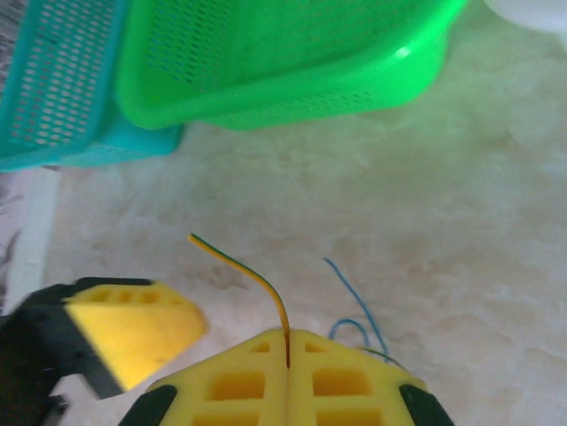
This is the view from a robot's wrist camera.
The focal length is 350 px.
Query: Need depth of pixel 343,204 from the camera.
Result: 25.2 cm
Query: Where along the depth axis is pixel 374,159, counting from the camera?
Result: 24.6 cm
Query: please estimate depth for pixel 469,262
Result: 19.9 cm
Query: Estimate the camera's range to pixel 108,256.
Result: 41.0 cm
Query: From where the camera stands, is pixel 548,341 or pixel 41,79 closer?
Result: pixel 548,341
